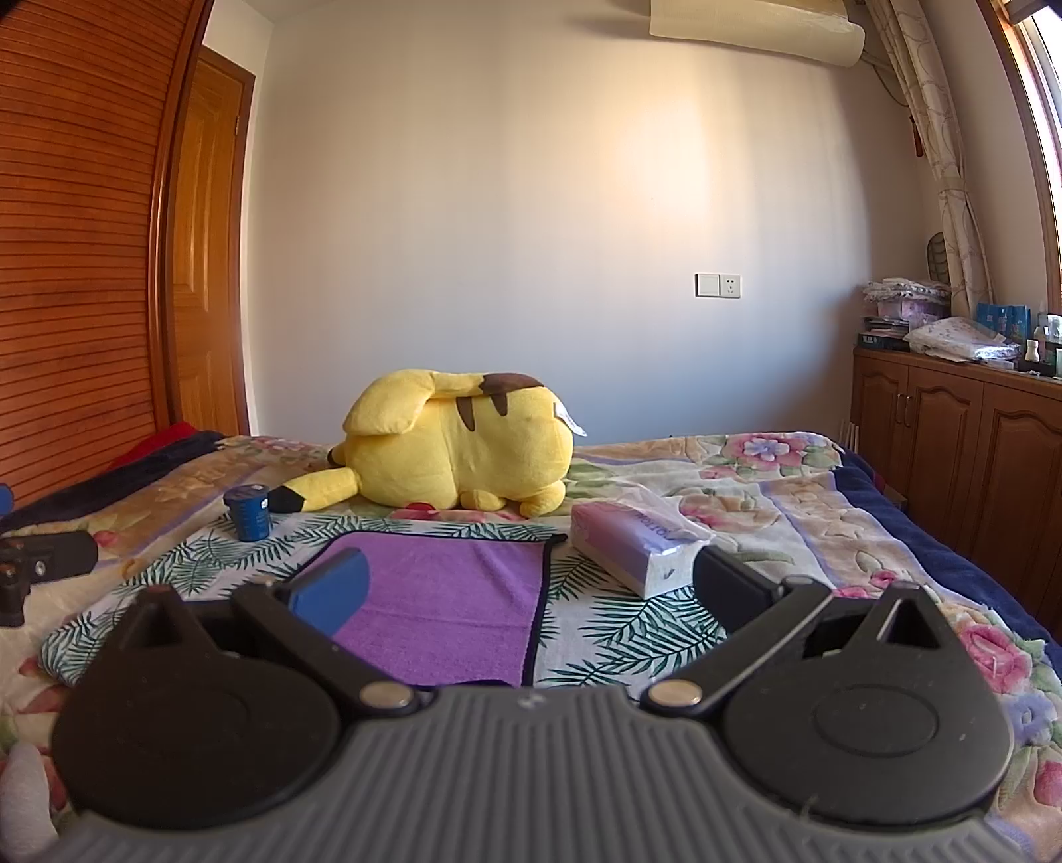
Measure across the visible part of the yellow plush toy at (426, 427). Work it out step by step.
Actual size ≈ 21.8 cm
Opposite edges: (425, 502), (427, 370)
Size in the image = √((427 - 425)² + (502 - 370)²) = 132 px
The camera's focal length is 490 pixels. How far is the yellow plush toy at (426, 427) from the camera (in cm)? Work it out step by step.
Distance from the camera = focal length × actual size / size in the image = 490 × 21.8 / 132 = 80.9 cm
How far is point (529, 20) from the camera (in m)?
1.466
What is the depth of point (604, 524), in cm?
54.3
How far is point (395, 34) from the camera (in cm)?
151.7
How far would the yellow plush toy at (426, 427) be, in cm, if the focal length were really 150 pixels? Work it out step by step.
Distance from the camera = focal length × actual size / size in the image = 150 × 21.8 / 132 = 24.8 cm
